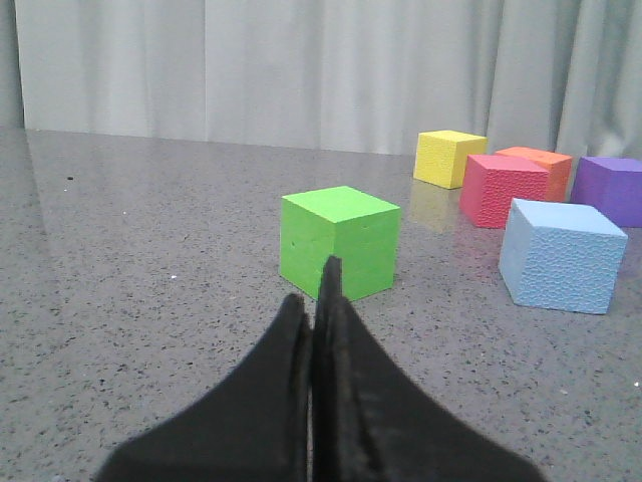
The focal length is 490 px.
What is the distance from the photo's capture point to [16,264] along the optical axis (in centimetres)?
35.6

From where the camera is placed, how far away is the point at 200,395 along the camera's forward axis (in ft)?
0.787

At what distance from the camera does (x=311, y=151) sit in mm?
766

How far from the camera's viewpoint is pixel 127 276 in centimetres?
34.8

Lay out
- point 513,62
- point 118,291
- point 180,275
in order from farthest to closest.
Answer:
point 513,62 → point 180,275 → point 118,291

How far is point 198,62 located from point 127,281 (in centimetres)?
49.1

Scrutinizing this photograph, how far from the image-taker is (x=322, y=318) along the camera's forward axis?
11.5 cm

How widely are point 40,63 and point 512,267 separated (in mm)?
747

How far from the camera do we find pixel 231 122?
2.534 ft

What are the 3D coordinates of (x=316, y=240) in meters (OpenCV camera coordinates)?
(-0.003, 0.014, 0.318)

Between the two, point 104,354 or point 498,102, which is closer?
point 104,354

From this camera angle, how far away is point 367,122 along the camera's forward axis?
2.515 feet

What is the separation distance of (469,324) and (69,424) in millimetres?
229

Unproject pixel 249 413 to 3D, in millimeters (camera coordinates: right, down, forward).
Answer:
(-10, 27, 69)

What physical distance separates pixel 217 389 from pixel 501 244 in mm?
412

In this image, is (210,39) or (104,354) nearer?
(104,354)

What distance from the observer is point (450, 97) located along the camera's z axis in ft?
2.453

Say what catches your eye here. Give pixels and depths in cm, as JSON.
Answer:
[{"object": "green cube", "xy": [339, 242], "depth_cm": 30.8}]
